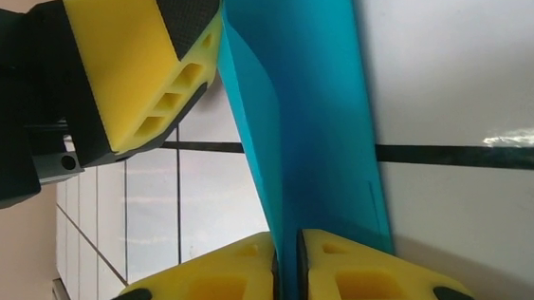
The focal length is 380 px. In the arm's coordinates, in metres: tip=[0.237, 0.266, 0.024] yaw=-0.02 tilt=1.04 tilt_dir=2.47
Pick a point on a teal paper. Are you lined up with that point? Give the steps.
Teal paper: pixel (289, 59)
Going straight down, the gripper lands at: (293, 249)
Error right in the picture ≈ -0.012 m
Error up in the picture ≈ 0.052 m
Picture right, in the arm's axes = (cos(yaw), sin(yaw)) = (cos(-0.02), sin(-0.02)) = (1.000, -0.020)
Picture up, in the arm's axes = (-sin(yaw), cos(yaw)) = (0.020, 1.000)
Move = error right × picture right + error up × picture up = -0.012 × (1.000, -0.020) + 0.052 × (0.020, 1.000) = (-0.011, 0.052) m
Goal = tip + move = (0.237, 0.266) + (-0.011, 0.052) = (0.226, 0.318) m
Length of the move = √((-0.011)² + 0.052²) = 0.053 m
Lined up (within 0.02 m)? 0.053 ≥ 0.02, so no
